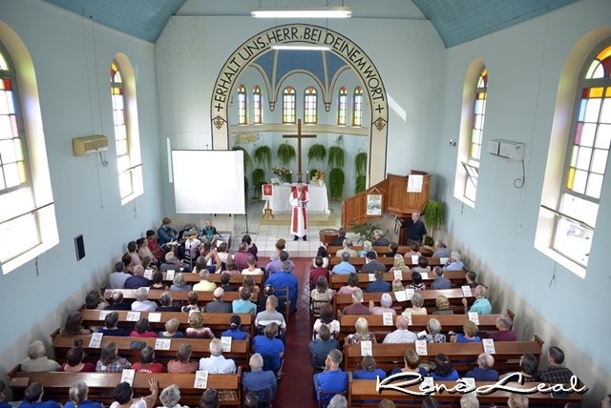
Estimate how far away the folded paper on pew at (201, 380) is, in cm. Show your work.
Endpoints: (201, 370), (201, 389)
Actual size: about 19.0 cm
Size in the image = 389 - 370 = 19 px
Focal length: about 440 px
Distance from the camera = focal length * actual size / size in the image = 440 * 19.0 / 19 = 440.0 cm
